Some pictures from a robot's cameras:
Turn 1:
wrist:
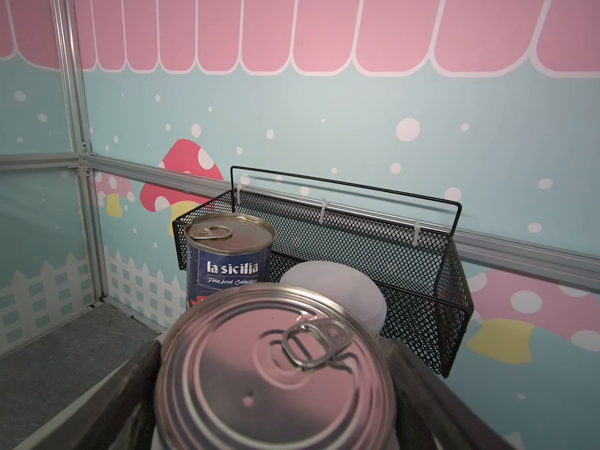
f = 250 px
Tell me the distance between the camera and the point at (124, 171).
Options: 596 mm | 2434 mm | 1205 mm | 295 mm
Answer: 596 mm
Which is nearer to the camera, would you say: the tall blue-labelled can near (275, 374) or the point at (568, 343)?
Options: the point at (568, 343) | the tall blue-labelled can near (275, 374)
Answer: the tall blue-labelled can near (275, 374)
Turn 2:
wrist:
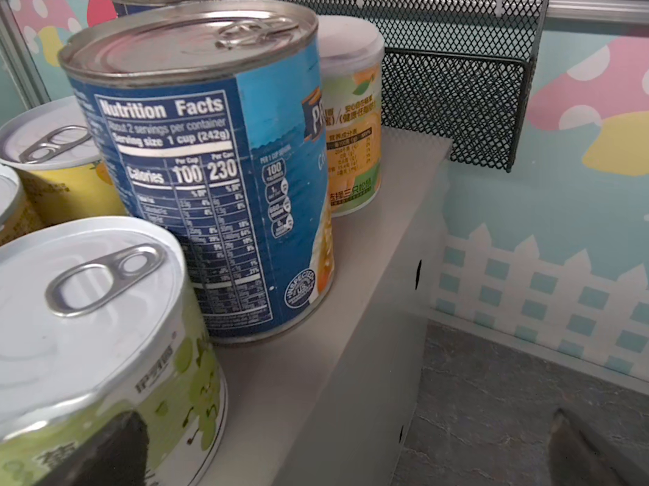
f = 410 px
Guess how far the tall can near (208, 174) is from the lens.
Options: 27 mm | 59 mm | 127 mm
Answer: 127 mm
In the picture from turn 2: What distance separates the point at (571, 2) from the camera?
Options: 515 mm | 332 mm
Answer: 332 mm
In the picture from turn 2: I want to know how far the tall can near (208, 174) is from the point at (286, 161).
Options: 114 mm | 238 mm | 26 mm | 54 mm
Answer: 26 mm
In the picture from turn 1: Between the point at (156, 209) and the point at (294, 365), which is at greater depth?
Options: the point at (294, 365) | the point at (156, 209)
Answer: the point at (156, 209)
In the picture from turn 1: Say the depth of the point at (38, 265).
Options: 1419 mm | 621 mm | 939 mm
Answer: 621 mm
